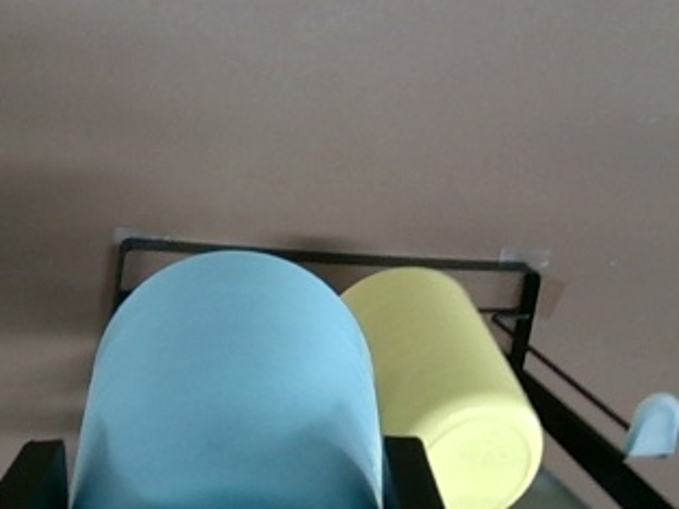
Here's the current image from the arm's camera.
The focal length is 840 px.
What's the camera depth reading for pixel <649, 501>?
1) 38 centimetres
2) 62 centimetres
1)
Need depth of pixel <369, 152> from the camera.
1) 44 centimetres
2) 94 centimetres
1)
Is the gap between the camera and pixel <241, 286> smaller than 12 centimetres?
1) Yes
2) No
2)
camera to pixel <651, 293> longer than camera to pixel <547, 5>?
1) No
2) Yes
2)
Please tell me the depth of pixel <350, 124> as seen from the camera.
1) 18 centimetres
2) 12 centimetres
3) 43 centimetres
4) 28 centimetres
3)
